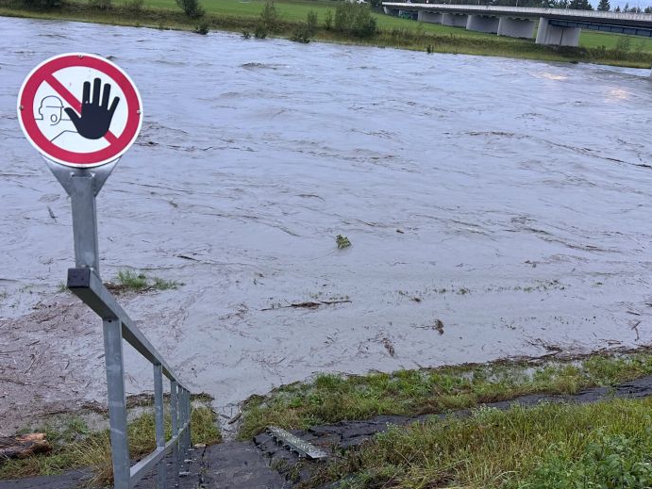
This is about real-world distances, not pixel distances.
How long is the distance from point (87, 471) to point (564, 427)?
181 inches

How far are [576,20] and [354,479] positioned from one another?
3114 inches

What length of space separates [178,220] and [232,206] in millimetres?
1587

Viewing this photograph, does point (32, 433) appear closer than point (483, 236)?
Yes

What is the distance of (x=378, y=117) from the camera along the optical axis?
28315mm

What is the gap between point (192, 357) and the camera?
9479mm

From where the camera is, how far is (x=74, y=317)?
10.1 metres

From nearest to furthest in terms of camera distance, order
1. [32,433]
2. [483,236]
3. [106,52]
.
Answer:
[32,433]
[483,236]
[106,52]

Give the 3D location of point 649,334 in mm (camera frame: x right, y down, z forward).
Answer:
(5783, 1621, 10742)

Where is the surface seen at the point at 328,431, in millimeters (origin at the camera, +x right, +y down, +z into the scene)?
(38, 2183, 7281)

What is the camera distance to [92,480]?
5.90 metres

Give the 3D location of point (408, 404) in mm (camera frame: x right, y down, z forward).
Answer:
(1085, 2112, 8129)

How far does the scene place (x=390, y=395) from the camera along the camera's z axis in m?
8.54

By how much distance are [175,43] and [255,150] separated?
34.0 meters

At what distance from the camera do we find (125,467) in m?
3.01

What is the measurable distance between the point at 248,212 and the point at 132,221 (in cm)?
273

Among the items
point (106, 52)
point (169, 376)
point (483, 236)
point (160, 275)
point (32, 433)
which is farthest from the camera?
point (106, 52)

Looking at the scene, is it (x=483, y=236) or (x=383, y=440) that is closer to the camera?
(x=383, y=440)

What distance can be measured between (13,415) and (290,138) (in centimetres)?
1668

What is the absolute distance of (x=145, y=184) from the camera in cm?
1682

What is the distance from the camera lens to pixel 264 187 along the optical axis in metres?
17.4

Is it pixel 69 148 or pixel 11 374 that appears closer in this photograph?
pixel 69 148

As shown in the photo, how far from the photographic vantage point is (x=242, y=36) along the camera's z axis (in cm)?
6367
